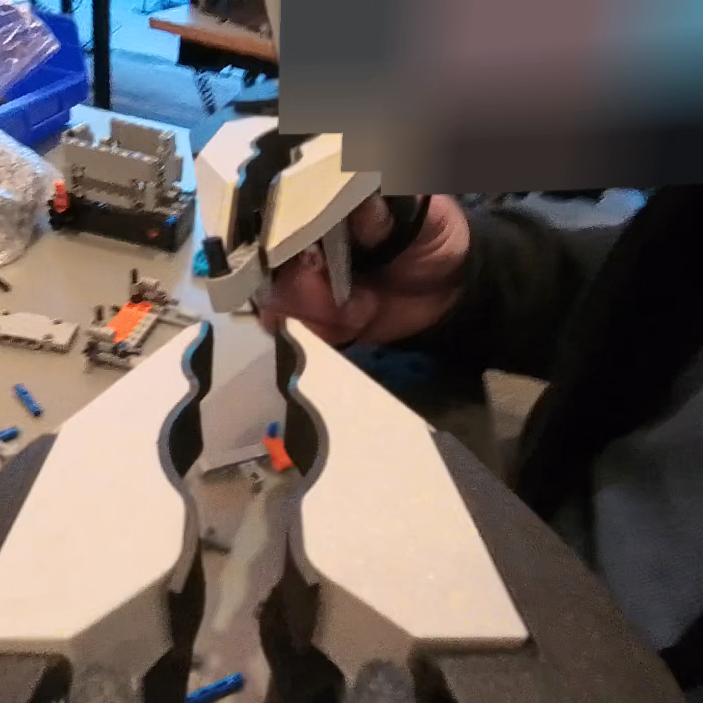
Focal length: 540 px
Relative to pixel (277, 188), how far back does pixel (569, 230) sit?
0.233 m

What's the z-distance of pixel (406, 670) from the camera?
0.060 m

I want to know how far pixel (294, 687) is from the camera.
0.183 m

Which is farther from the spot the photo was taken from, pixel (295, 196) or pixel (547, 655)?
Pixel (295, 196)

